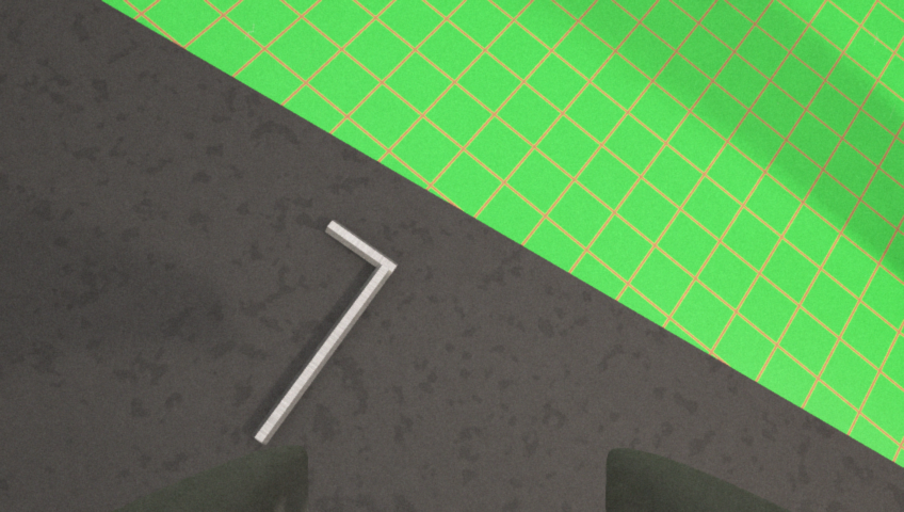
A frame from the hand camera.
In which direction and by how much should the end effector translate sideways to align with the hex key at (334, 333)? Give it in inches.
2 in to the left
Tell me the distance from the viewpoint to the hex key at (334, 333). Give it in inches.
9 in
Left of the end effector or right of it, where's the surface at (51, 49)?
left
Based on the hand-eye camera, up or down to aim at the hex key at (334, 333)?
up
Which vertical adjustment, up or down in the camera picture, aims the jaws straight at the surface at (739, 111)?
up
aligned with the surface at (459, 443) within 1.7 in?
yes
